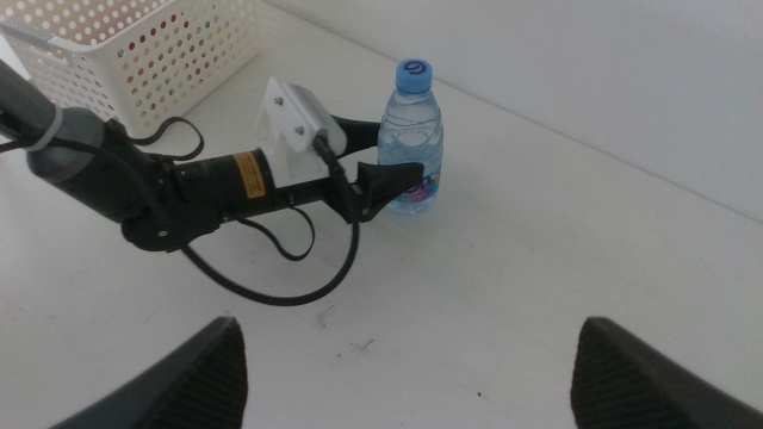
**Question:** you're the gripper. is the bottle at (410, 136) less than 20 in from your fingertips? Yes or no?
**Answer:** Yes.

